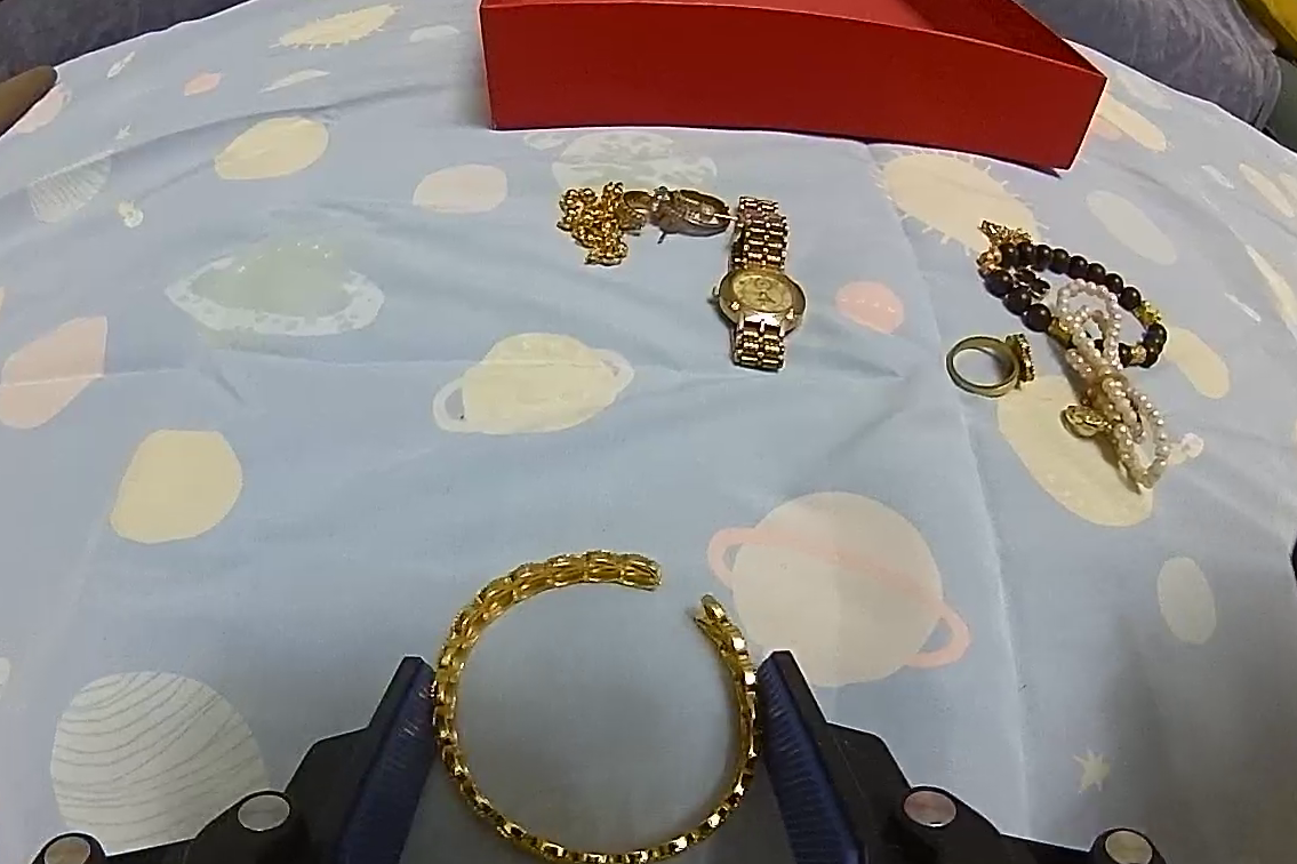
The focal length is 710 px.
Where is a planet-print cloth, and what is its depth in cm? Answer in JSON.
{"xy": [98, 511], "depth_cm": 14.0}
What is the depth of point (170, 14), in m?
0.621
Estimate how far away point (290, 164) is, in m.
0.216
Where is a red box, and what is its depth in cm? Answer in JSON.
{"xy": [689, 12], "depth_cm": 18.8}
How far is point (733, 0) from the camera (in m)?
0.308
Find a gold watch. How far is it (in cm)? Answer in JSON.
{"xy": [766, 305], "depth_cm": 17.3}
